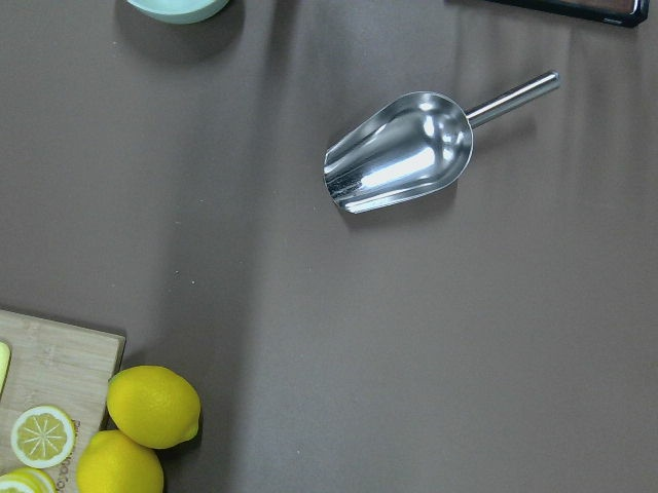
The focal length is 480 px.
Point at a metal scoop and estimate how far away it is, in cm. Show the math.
Position in the image: (412, 148)
Edges: (416, 92), (466, 166)
Size in the image = √((466 − 416)² + (166 − 92)²) = 89 px
Actual size ≈ 8.7 cm
Distance from the camera = focal length × actual size / size in the image = 480 × 8.7 / 89 = 46.9 cm
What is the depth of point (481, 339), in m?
0.487
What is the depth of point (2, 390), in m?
0.454
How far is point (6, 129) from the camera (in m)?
0.487
